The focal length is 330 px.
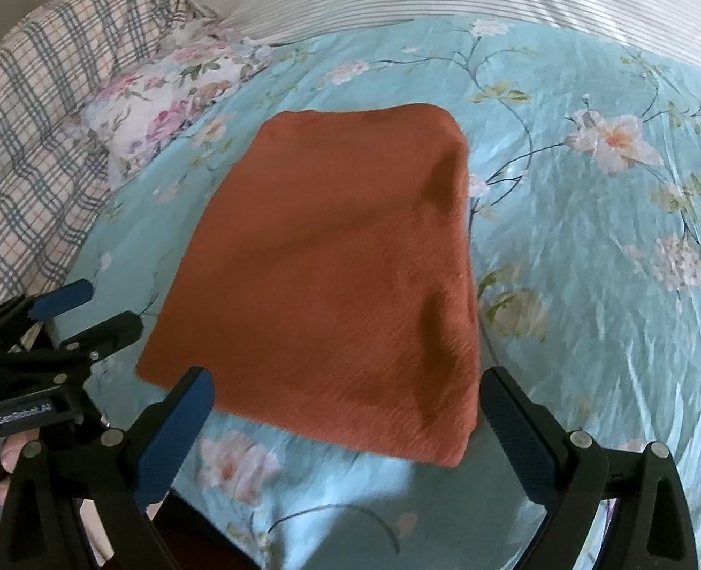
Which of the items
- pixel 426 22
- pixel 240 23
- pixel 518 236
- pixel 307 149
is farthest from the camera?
pixel 240 23

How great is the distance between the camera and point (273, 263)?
221 mm

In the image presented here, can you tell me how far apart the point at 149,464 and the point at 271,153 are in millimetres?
300

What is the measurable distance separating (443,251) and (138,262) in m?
0.36

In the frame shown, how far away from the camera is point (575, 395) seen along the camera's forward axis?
0.14m

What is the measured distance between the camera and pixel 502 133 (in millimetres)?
282

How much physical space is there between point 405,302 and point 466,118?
0.802 feet

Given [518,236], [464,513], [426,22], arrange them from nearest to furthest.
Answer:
[464,513] → [518,236] → [426,22]

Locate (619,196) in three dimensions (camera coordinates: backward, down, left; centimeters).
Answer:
(-19.5, -7.1, -21.8)

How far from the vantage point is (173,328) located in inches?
8.88

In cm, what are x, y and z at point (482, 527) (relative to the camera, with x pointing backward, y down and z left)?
(-12.1, 11.9, -6.5)

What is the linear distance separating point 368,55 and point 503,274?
417 millimetres

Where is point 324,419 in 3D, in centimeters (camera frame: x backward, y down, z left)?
(-16.3, 7.0, 1.4)

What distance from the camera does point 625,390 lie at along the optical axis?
0.401 feet

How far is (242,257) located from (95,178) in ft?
1.69

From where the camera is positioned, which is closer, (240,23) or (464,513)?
(464,513)

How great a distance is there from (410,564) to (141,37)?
900 mm

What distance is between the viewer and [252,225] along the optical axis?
0.25 metres

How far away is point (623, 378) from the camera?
127 mm

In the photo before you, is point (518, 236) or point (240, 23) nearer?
point (518, 236)

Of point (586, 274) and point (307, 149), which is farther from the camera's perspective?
point (307, 149)

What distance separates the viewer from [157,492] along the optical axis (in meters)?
0.06

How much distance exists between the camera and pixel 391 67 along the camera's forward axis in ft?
1.27
